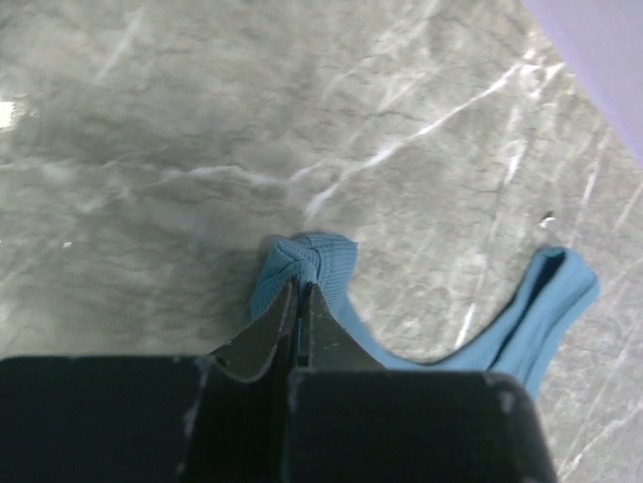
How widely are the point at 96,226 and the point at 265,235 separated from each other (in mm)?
64

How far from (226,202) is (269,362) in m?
0.097

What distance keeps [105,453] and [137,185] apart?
128 mm

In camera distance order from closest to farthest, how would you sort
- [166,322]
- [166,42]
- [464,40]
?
1. [166,42]
2. [166,322]
3. [464,40]

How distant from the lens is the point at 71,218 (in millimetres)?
133

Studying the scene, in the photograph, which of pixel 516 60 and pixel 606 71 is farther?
pixel 606 71

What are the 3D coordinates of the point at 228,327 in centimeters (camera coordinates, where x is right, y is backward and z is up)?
(-4.0, -17.1, -3.6)

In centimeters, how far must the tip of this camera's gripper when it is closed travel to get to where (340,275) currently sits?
4.3

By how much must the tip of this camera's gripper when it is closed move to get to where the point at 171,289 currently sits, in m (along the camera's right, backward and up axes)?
(-0.053, -0.006, 0.000)

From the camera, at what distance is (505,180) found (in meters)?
0.246

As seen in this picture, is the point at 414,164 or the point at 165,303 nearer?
the point at 165,303

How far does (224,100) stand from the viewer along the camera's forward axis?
15.0cm

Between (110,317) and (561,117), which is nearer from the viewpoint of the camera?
(110,317)

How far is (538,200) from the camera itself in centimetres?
26.9

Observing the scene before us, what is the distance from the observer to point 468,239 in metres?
0.240

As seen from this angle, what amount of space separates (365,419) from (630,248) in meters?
0.436

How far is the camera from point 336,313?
19.7 centimetres

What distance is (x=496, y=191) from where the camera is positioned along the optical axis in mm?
244

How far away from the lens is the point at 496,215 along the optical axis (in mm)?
249

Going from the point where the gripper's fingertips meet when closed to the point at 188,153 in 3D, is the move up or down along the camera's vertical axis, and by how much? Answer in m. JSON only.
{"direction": "up", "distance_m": 0.052}

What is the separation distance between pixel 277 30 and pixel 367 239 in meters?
0.102

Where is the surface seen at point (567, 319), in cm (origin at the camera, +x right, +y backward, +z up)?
(19.7, -31.0, -6.0)

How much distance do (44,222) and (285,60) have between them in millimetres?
107

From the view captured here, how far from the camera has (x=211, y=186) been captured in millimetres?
154

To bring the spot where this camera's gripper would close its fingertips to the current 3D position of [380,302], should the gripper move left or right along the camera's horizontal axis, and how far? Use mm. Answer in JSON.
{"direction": "right", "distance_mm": 39}

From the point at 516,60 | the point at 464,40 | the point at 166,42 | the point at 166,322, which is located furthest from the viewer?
the point at 516,60

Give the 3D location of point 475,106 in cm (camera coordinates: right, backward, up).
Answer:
(8.7, -21.9, 7.7)
